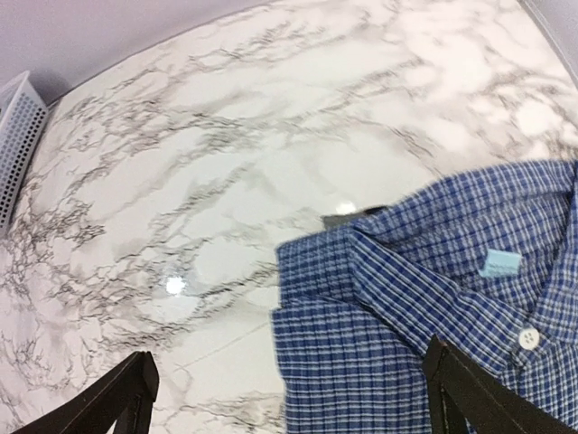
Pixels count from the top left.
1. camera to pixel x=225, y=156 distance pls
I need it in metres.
0.307 m
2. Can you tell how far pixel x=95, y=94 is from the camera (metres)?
0.454 m
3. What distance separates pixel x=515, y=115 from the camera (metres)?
0.224 m
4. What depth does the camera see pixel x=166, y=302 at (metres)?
0.276 m
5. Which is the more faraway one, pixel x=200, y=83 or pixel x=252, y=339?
pixel x=200, y=83
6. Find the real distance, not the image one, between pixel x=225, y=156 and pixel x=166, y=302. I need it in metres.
0.155 m
